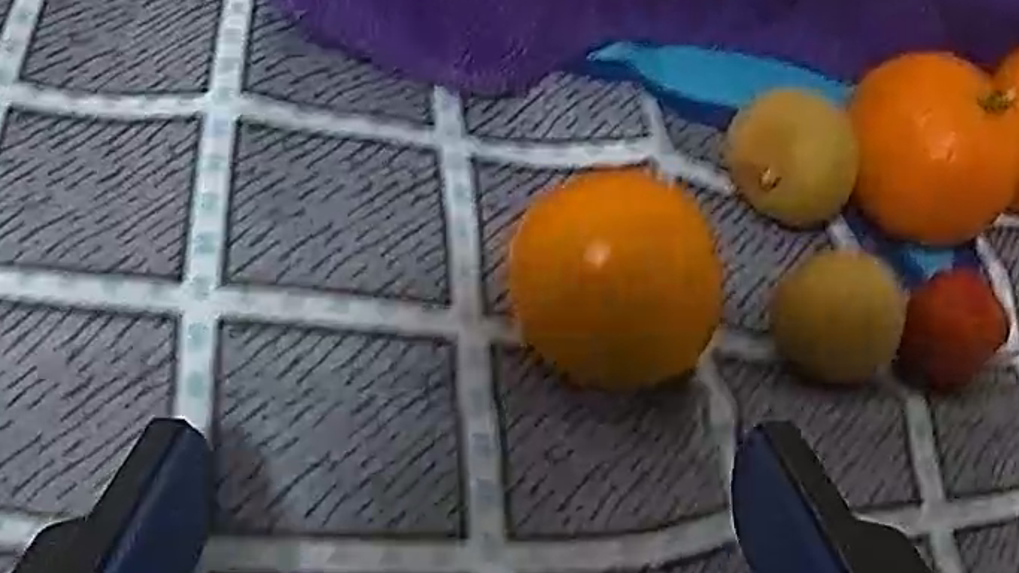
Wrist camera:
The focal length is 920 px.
So between the orange seen at (610, 263) and the yellow-green fruit seen at (834, 309), which one is the smaller item in reality? Answer: the yellow-green fruit
In the picture, would the orange seen at (610, 263) be moved right or left to get to the yellow-green fruit seen at (834, 309)? Answer: right
